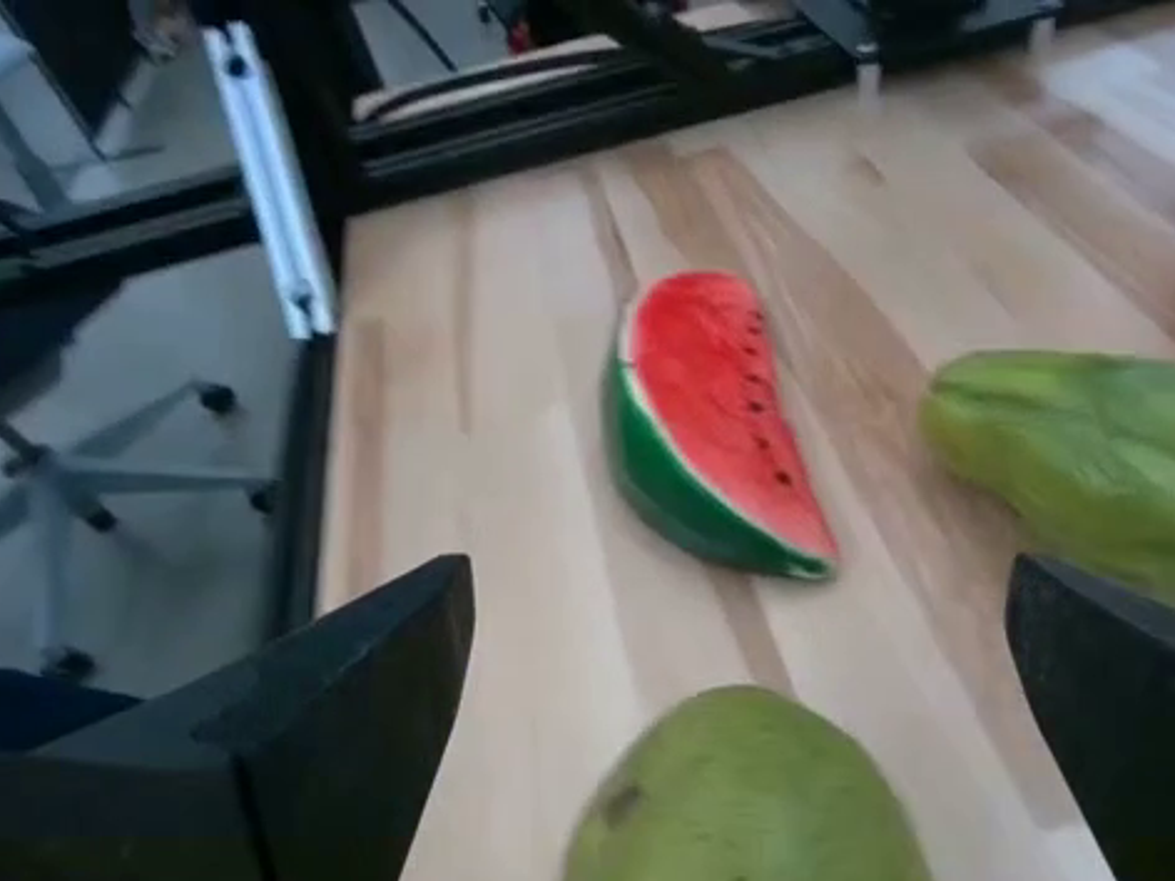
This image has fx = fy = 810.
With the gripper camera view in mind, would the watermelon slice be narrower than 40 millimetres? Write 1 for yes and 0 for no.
0

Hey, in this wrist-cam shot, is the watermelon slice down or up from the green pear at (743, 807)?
Up.

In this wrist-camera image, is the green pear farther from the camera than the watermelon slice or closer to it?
Closer.

